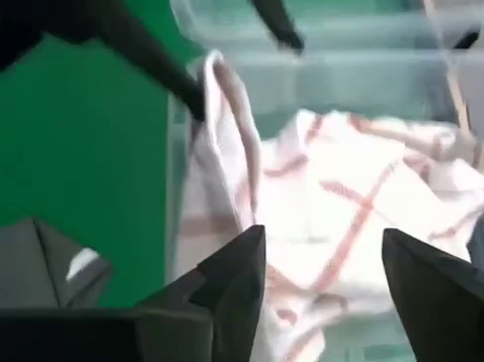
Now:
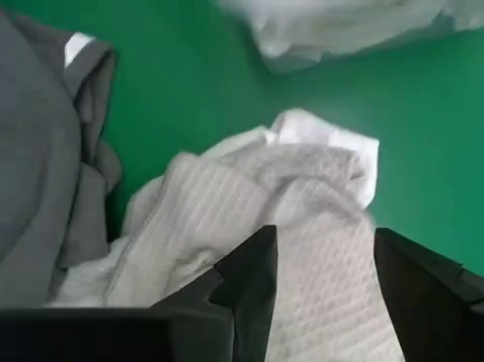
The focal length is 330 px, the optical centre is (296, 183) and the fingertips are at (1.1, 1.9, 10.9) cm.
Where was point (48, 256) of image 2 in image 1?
out of view
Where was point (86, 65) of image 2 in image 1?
[87, 276]
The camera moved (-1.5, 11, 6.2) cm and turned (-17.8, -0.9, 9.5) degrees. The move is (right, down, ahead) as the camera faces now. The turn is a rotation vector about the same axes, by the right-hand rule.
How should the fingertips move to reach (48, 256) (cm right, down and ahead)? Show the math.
Same point in image 1: out of view, so can't triangulate
Depth ≈ 20.6 cm
Right of the camera ≈ -15.7 cm
Down from the camera ≈ 4.6 cm
Offset = (right, down, depth) - fingertips = (-15.7, 4.6, 20.6) - (1.1, 1.9, 10.9) = (-16.8, 2.7, 9.7) cm
Between the fingers? no
